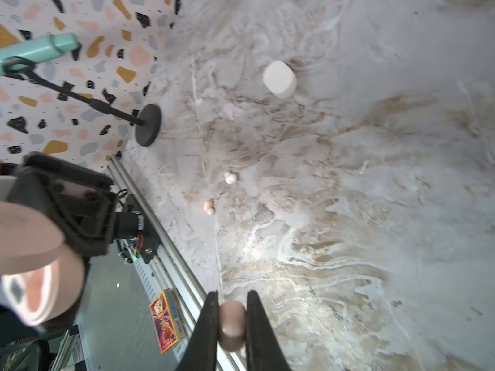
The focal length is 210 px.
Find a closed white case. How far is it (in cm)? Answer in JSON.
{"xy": [279, 79], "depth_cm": 32.4}
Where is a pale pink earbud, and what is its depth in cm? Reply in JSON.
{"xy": [232, 324], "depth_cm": 8.2}
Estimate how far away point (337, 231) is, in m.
0.267
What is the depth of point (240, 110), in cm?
39.6
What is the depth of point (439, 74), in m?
0.228
